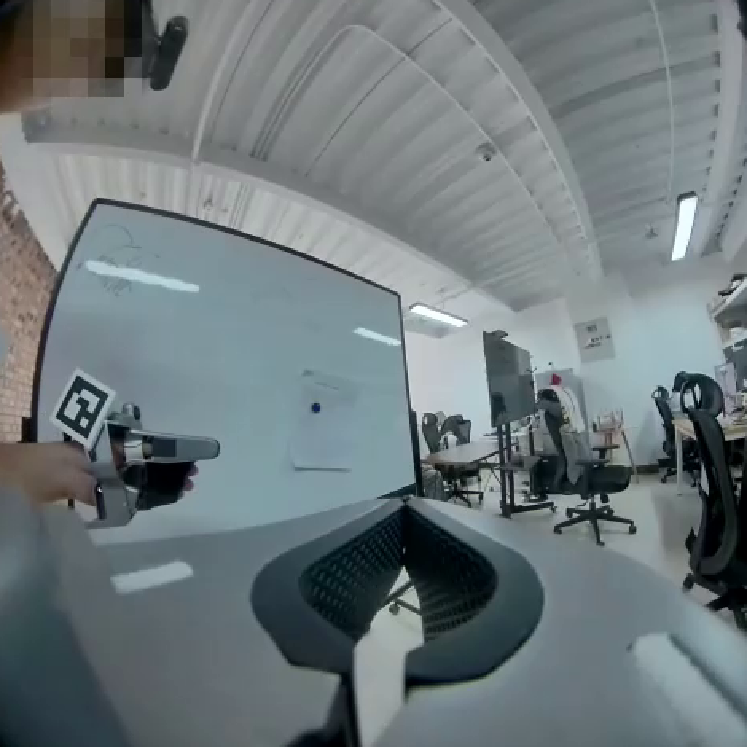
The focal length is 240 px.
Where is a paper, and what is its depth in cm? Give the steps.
Location: (324, 443)
Edges: (321, 469), (329, 375)
Size in the image = √((329 − 321)² + (469 − 375)²) = 94 px
Physical size ≈ 30.4 cm
Depth = focal length × physical size / size in the image = 240 × 30.4 / 94 = 77.6 cm
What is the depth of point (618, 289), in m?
2.48
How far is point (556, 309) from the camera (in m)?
3.18
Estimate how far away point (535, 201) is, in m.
1.77
